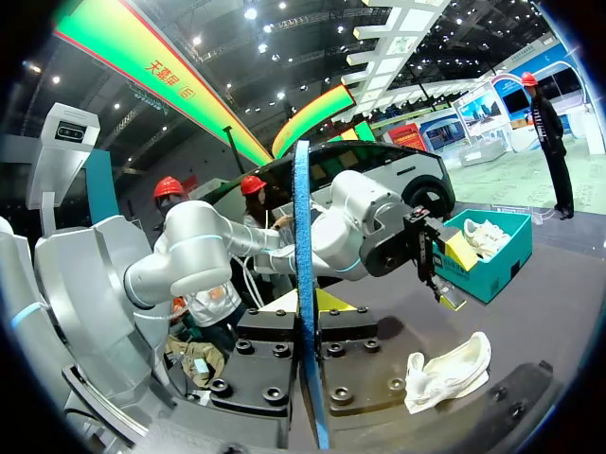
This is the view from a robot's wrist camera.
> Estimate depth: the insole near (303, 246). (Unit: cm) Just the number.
9.3
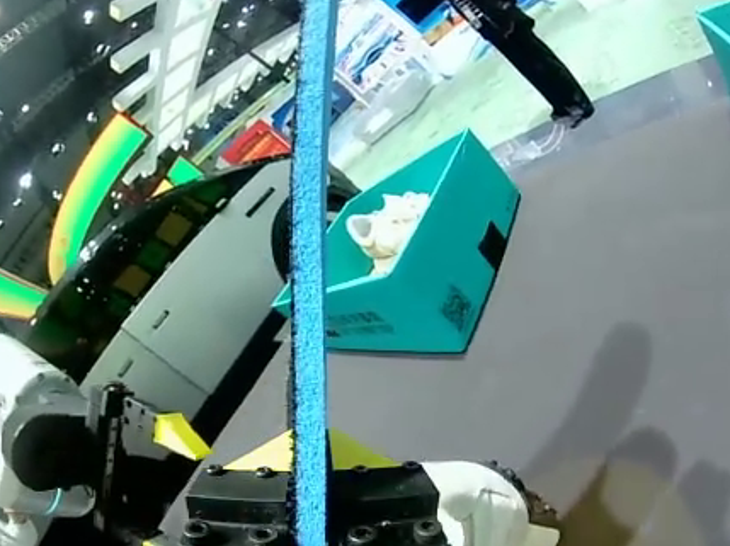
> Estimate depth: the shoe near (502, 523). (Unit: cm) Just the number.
16.4
